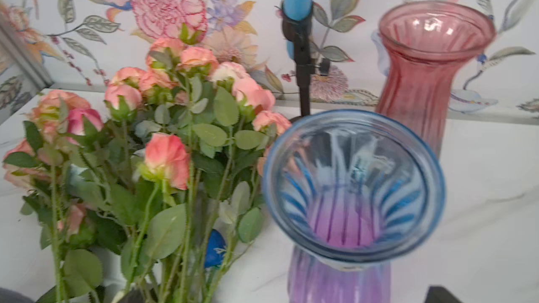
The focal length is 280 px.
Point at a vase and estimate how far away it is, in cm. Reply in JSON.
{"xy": [352, 182], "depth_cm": 20.1}
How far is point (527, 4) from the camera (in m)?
0.38
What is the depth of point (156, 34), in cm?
55.8
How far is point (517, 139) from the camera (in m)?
0.44
